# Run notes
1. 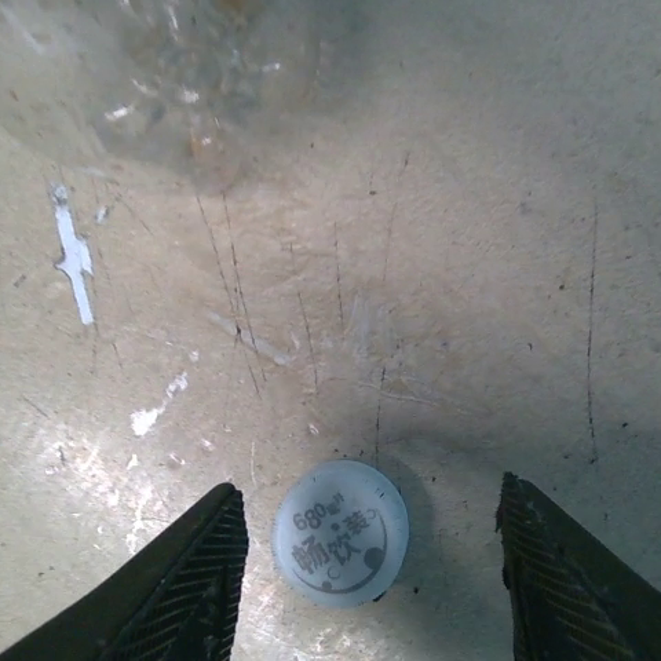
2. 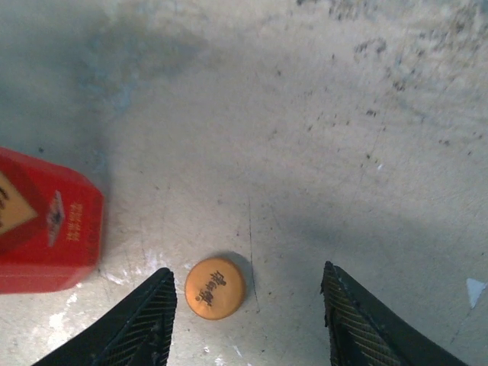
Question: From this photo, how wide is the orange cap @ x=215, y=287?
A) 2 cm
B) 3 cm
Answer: B

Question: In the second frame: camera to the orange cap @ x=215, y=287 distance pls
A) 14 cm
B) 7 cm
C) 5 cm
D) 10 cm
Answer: A

